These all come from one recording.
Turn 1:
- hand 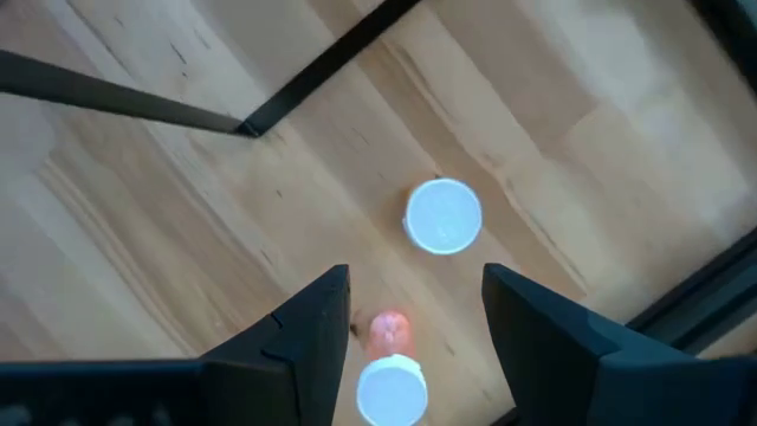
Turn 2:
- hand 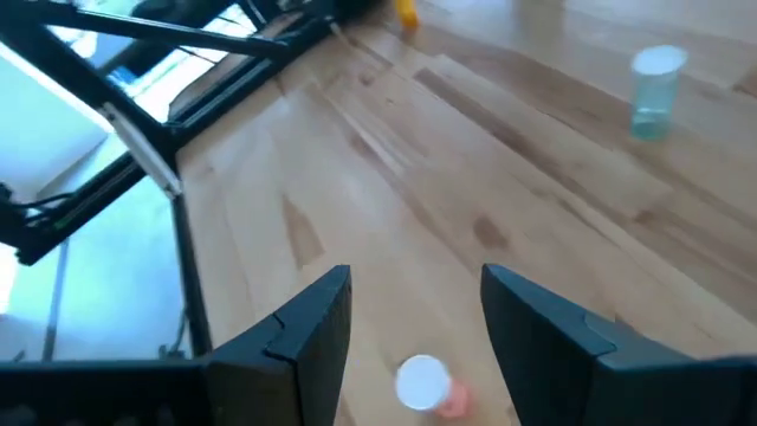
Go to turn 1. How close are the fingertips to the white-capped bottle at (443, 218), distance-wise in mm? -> 31
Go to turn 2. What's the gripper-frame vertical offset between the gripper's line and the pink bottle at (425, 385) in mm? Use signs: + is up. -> -95
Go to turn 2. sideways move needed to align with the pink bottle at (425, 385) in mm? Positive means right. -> 10
